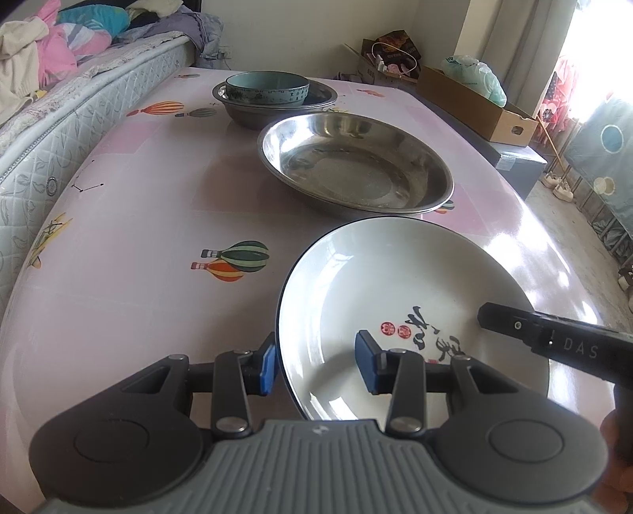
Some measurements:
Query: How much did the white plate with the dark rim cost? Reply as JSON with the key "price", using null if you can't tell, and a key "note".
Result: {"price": null, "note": "can't tell from the photo"}
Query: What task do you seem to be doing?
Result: Handling or stacking dishes
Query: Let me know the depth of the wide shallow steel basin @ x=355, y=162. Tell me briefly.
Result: Around 12.2 in.
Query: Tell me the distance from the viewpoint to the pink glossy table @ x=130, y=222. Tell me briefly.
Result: Around 8.5 in.
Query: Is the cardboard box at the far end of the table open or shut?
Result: Open
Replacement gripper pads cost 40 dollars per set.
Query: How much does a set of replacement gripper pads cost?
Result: 40 dollars
